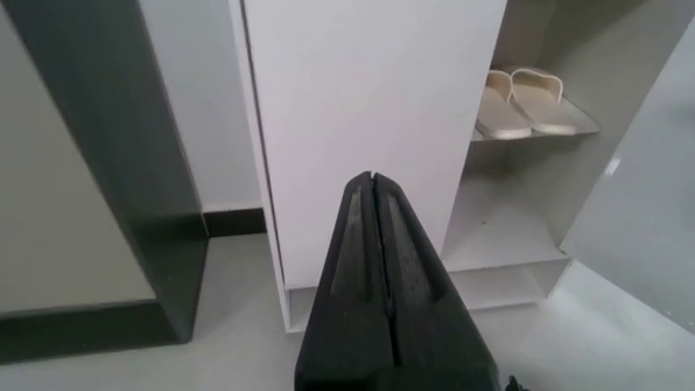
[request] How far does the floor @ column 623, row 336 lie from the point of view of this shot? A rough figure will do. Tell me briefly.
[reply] The depth of the floor @ column 623, row 336 is 61 cm.
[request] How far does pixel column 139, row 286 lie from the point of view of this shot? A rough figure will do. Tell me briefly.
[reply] The depth of pixel column 139, row 286 is 49 cm.
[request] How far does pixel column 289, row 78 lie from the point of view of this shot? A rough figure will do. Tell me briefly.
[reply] The depth of pixel column 289, row 78 is 34 cm.
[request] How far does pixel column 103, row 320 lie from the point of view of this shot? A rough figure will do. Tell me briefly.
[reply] The depth of pixel column 103, row 320 is 53 cm.
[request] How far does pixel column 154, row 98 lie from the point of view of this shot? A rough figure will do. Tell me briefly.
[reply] The depth of pixel column 154, row 98 is 55 cm.
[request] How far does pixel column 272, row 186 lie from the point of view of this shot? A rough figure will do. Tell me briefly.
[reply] The depth of pixel column 272, row 186 is 42 cm.
